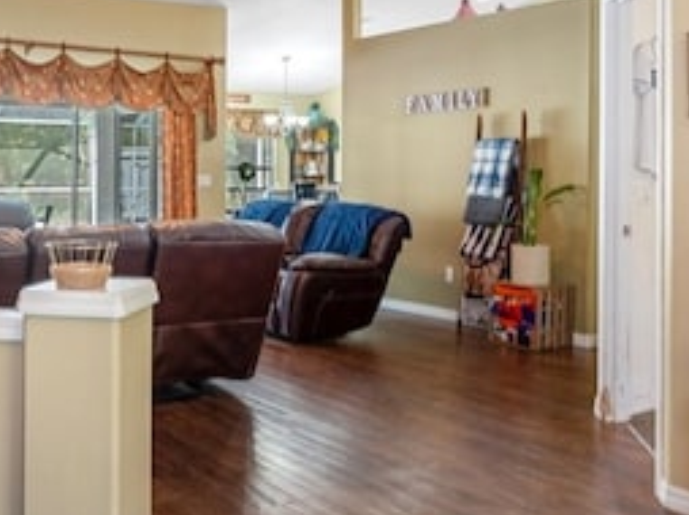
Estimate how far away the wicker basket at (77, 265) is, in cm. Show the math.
Edges: (48, 265), (114, 265)
Physical size: about 18.8 cm
Size in pixels = 114 - 48 = 66 px
Focal length: about 840 px
Depth = focal length * physical size / size in pixels = 840 * 18.8 / 66 = 239.3 cm
